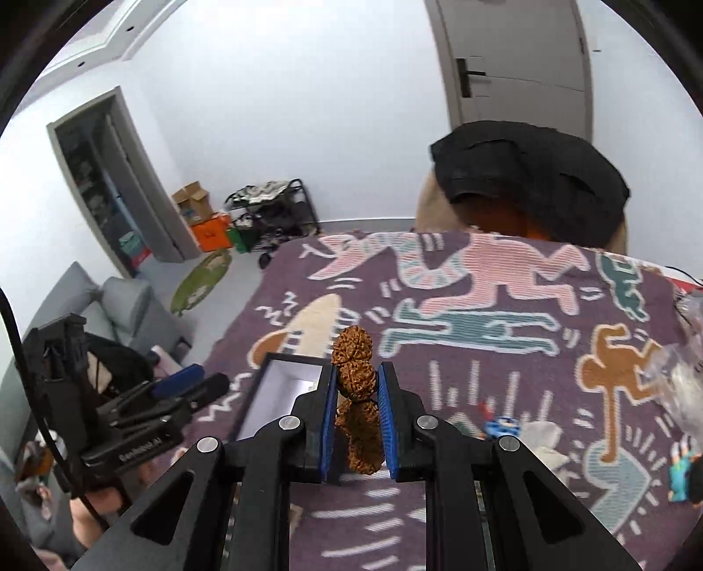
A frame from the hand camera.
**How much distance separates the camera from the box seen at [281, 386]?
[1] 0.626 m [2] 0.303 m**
2

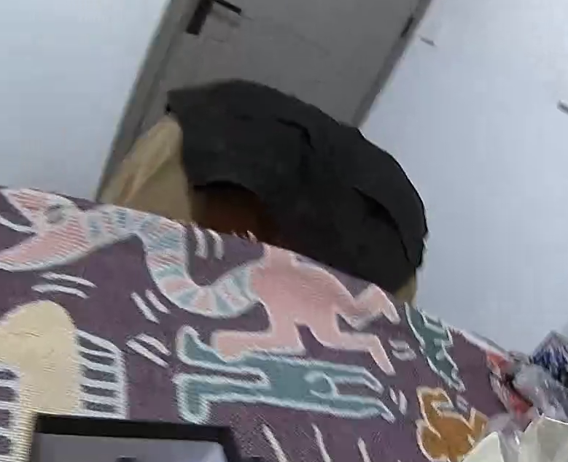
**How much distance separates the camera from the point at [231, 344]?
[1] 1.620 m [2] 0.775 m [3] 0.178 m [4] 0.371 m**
4

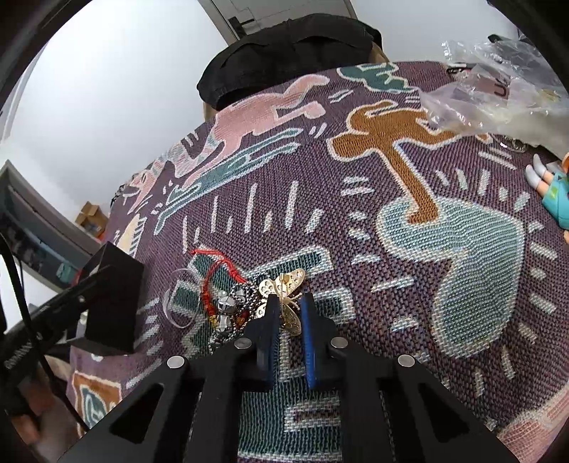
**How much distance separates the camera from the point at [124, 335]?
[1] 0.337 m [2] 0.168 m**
2

